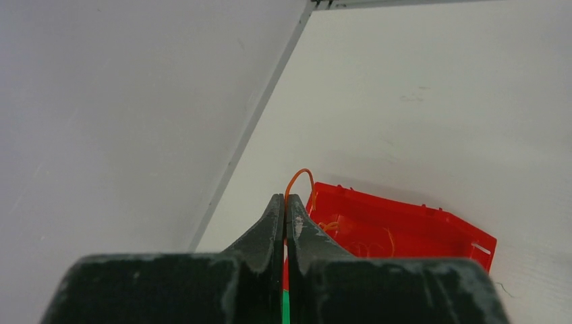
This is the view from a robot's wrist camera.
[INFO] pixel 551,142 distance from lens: 30.8 cm
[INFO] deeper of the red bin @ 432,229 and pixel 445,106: Pixel 445,106
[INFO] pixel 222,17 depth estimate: 45.2 cm
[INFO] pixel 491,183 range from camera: 31.9 cm
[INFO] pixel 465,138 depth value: 35.0 cm
